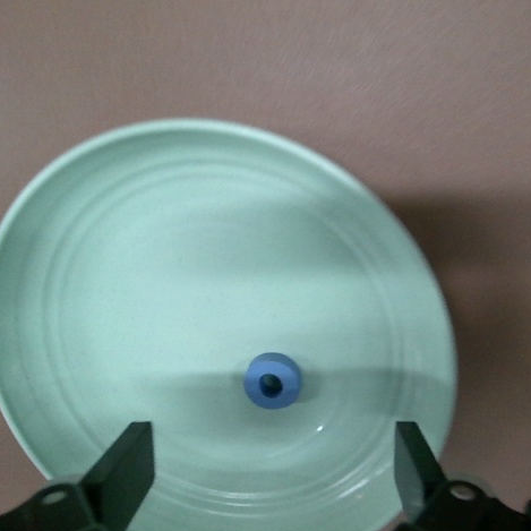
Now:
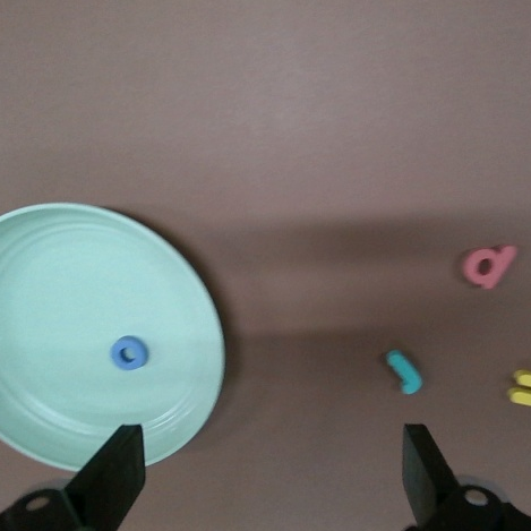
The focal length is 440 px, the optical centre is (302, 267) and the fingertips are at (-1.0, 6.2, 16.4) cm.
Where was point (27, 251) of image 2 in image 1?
[113, 217]
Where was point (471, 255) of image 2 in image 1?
out of view
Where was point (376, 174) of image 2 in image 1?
out of view
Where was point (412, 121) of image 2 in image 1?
out of view
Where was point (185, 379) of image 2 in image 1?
[371, 425]
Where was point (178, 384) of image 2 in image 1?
[359, 431]
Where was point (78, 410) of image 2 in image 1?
[189, 465]
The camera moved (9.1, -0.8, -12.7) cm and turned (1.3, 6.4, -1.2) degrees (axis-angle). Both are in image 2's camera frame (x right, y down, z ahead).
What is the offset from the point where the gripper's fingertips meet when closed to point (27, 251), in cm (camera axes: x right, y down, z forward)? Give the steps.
Match in image 1: (113, 217)
Lens distortion: small
Without the rotation = (113, 217) rotated by (-1.3, -6.4, 1.2) degrees = (53, 220)
Shift in y = 220 - 251 = -31 px
Pixels from centre = 220 - 267 = -47 px
Depth = (focal length * move down - pixels from centre * move ahead) / shift = (440 * (-0.8) - (-47) * (-12.7)) / (-31) = (-352 - 596.9) / (-31) = -948.9 / (-31) = 30.6 cm
Right of the camera ≈ -19.3 cm
Down from the camera ≈ -1.1 cm
From the fingertips = (right, down, depth) - fingertips = (-19.3, -1.1, 30.6) - (-1.0, 6.2, 16.4) = (-18.3, -7.3, 14.2) cm
Is that point where the fingertips would close? no
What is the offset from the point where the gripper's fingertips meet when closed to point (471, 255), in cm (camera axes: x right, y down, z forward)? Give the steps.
Match in image 1: out of view, so can't triangulate
Depth ≈ 29.1 cm
Right of the camera = (x - centre x) * depth / focal length = (471 - 302) * 29.1 / 440 = 11.2 cm
Down from the camera = (y - centre y) * depth / focal length = (255 - 267) * 29.1 / 440 = -0.8 cm
From the fingertips = (right, down, depth) - fingertips = (11.2, -0.8, 29.1) - (-1.0, 6.2, 16.4) = (12.2, -7.0, 12.7) cm
Is that point where the fingertips would close? no
